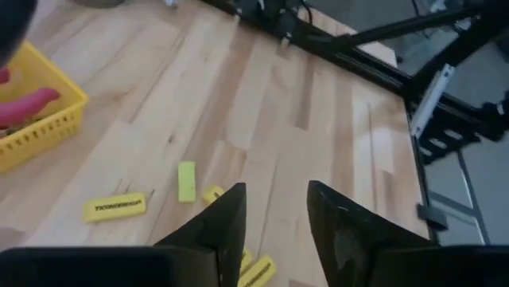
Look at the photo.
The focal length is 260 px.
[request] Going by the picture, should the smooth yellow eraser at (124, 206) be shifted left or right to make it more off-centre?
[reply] Left
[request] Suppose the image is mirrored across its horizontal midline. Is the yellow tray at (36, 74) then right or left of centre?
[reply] Left
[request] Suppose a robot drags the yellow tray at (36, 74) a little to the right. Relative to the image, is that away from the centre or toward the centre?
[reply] Toward the centre
